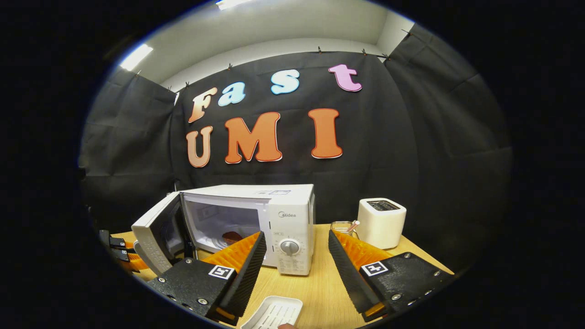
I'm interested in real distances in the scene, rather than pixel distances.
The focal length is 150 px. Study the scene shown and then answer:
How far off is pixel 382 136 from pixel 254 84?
2.743ft

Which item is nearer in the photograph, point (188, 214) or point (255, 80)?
point (188, 214)

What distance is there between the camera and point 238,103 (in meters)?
0.783

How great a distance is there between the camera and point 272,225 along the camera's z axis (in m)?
0.265

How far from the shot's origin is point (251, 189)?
1.380 ft

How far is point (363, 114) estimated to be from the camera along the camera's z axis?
26.26 inches

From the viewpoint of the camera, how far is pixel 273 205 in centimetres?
26.7

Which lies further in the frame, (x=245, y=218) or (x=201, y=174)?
(x=201, y=174)

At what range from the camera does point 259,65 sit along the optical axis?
77.7 cm

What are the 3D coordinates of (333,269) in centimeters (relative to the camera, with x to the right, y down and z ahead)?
(10.5, 29.9, 28.3)

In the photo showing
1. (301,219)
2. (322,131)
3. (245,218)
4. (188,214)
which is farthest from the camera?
(322,131)

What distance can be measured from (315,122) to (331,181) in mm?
344

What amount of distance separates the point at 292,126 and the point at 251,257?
0.708 metres

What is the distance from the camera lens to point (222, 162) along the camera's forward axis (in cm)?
79.6

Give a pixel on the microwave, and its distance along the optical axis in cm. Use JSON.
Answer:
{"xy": [274, 220], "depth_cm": 26.5}

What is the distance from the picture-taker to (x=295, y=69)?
28.78 inches

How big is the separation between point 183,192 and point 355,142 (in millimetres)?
757

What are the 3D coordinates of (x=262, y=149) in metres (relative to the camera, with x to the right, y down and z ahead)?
(-0.164, -0.111, 0.748)
